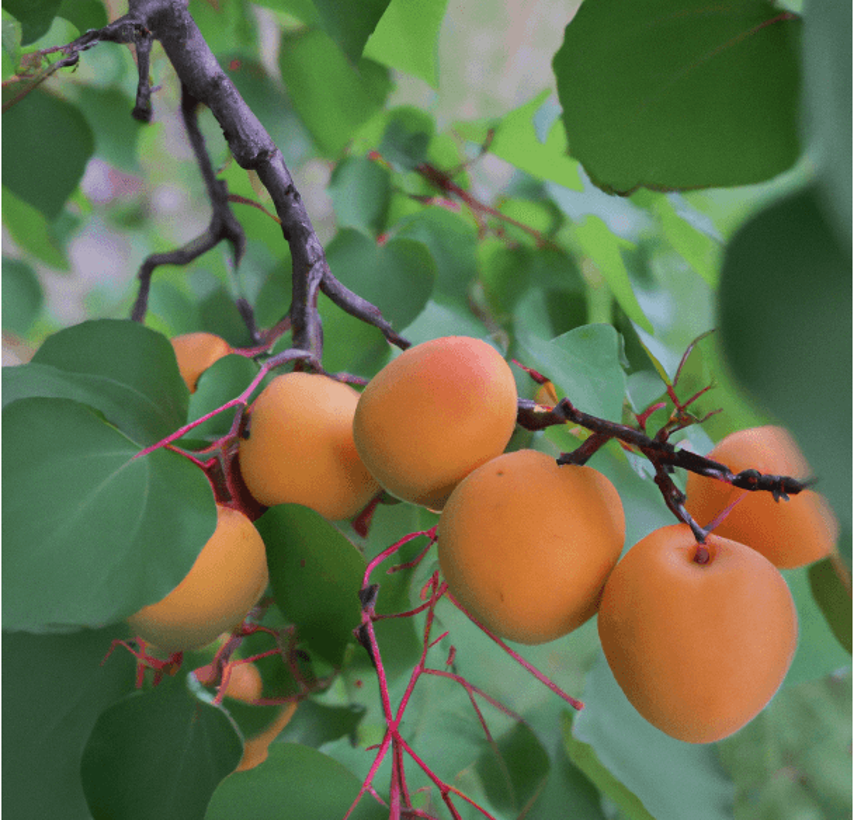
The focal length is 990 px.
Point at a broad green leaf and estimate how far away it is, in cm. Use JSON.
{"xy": [795, 332], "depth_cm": 14.7}
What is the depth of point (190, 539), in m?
0.26
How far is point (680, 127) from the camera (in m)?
0.25
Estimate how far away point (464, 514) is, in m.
0.26
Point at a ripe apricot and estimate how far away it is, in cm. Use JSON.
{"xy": [697, 631], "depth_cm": 23.3}
